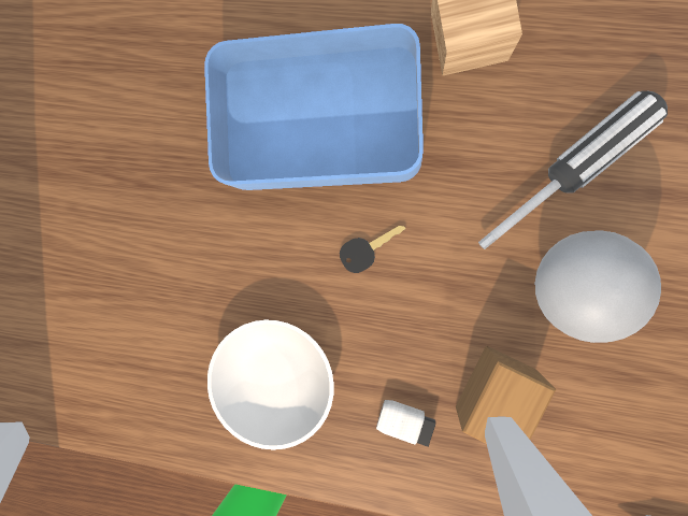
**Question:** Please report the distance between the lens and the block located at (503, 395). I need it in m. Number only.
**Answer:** 0.312

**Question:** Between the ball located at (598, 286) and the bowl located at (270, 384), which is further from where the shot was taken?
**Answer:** bowl

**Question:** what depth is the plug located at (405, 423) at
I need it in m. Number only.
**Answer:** 0.356

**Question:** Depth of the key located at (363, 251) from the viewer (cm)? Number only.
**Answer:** 36.9

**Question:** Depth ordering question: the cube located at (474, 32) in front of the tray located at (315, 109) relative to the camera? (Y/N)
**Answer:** Y

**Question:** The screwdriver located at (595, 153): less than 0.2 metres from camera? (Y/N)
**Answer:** N

